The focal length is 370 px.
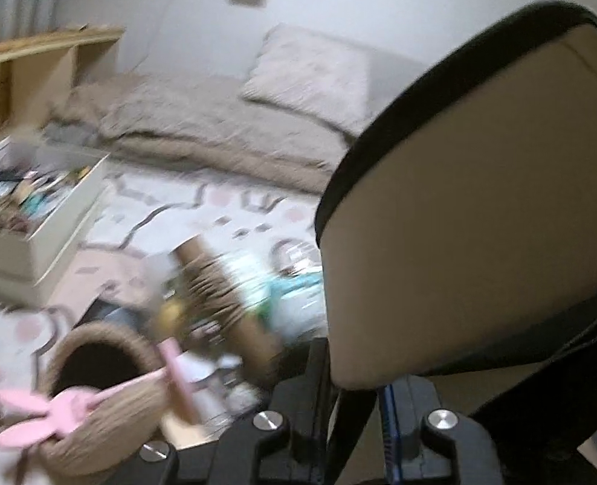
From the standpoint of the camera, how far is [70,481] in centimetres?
25.3

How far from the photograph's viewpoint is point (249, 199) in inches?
33.55

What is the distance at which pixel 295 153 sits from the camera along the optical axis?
3.156ft

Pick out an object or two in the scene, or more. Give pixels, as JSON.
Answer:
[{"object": "white box", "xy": [17, 228]}]

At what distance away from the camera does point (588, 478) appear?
51mm

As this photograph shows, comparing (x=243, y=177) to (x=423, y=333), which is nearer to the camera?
(x=423, y=333)

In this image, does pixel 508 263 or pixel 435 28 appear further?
pixel 435 28

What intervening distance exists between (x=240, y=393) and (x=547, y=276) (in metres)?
0.422

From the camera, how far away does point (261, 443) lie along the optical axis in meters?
0.074

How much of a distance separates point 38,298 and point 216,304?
28.6cm

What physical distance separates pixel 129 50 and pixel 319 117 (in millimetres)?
792

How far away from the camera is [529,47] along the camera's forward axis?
52 mm

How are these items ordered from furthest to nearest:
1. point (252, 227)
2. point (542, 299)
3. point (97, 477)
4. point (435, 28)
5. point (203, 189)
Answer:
point (435, 28), point (203, 189), point (252, 227), point (97, 477), point (542, 299)

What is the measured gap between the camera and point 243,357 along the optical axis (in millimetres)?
436

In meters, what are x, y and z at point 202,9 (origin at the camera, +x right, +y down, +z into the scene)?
(-0.368, -0.818, 1.097)

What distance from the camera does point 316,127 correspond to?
3.391 ft

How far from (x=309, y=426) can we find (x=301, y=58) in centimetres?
113.3

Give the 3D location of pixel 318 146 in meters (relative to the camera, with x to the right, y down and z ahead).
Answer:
(0.051, -0.263, 0.992)
